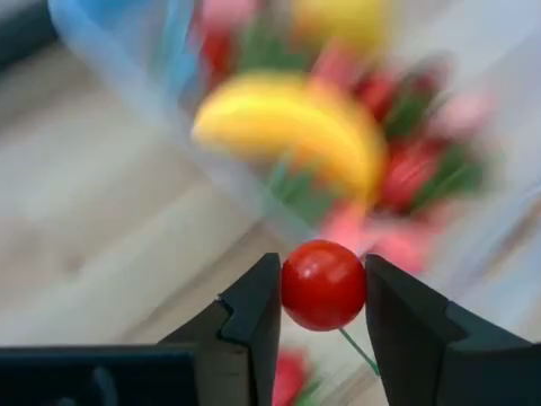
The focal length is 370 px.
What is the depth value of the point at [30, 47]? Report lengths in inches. roughly 7 inches
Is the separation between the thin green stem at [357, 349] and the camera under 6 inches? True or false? false
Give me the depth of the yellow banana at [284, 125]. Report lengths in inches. roughly 6 inches
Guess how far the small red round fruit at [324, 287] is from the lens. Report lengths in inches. roughly 4 inches
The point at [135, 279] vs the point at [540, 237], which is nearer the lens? the point at [135, 279]
